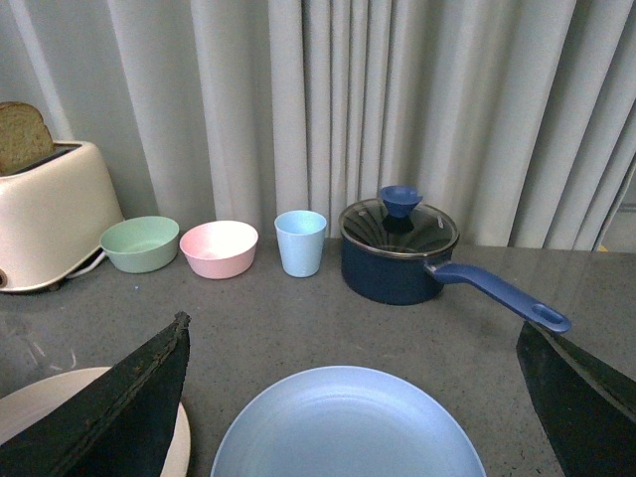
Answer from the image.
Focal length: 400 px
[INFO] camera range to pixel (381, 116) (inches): 22.8
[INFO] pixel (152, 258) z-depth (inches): 23.3
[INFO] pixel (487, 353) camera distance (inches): 18.4
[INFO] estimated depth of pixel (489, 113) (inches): 23.8
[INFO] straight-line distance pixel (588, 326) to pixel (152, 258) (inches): 24.1
